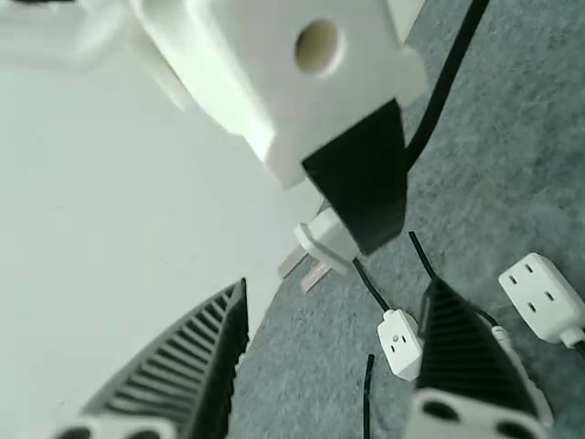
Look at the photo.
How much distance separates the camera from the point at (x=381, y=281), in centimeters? 40
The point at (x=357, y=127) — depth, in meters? 0.08
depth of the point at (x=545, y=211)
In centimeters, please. 29
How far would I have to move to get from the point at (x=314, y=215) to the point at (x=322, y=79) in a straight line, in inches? 20
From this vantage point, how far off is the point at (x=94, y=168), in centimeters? 47
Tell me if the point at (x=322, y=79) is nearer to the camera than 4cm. No
